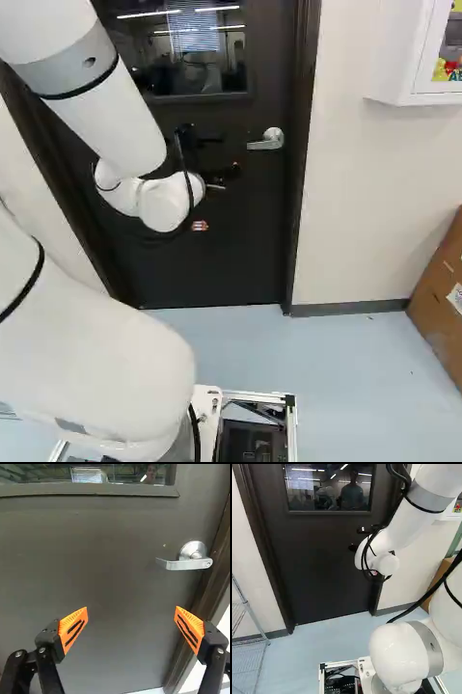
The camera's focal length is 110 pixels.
Tell me how far into the scene the handle at (182, 564) sits, measured from the camera. Answer in a sentence. It's 269 mm away.
is the camera less than 700 mm away from the closed door at (116, 551) yes
camera to the spot at (193, 578) distance pls
Answer in a sentence. The depth is 367 mm.
What's the distance from my viewpoint to the spot at (223, 608)? Tell me briefly. Around 320 mm.
Guess how far the spot at (90, 600) is from the lens. Tell me briefly. Roughly 397 mm from the viewpoint.
How far is the spot at (195, 594) from me, looking through this camera? Tell me briefly. Maybe 399 mm.
Estimate how far from the lens the spot at (137, 642) is. Tell me briefly. Looks like 520 mm.
